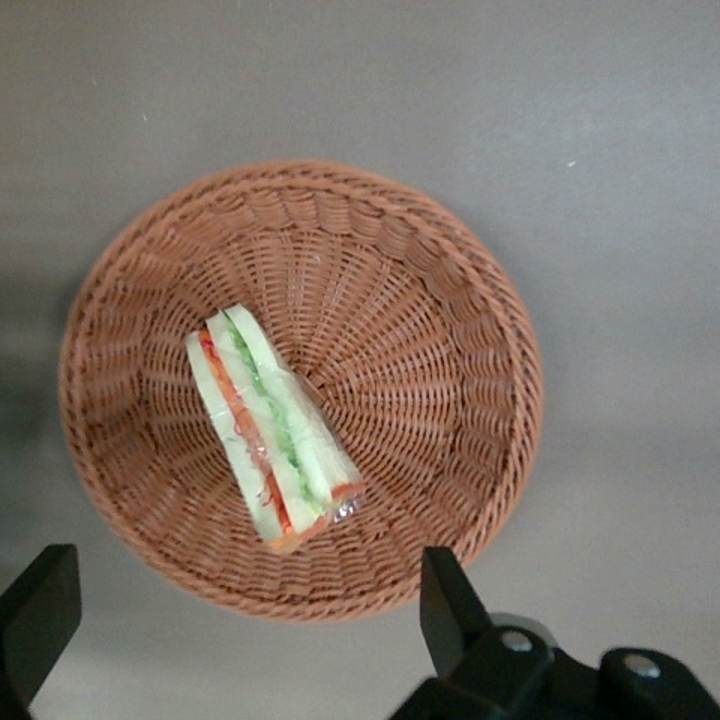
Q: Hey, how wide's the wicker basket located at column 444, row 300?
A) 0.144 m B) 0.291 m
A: B)
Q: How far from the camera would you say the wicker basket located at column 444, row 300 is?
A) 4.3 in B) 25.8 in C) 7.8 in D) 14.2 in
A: D)
